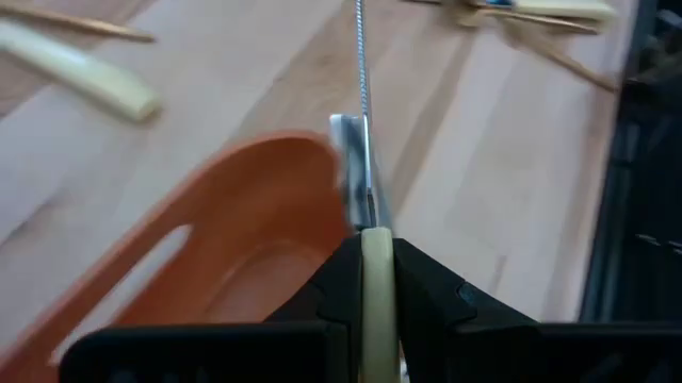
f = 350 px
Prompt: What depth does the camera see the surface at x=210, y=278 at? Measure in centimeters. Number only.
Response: 16.2

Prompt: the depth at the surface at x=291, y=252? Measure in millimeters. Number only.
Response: 176

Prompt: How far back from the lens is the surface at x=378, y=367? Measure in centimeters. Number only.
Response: 7.7

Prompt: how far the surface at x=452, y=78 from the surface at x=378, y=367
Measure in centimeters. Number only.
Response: 22.8

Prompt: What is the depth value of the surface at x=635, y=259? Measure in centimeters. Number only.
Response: 23.7

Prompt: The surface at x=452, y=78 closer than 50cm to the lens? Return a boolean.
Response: true

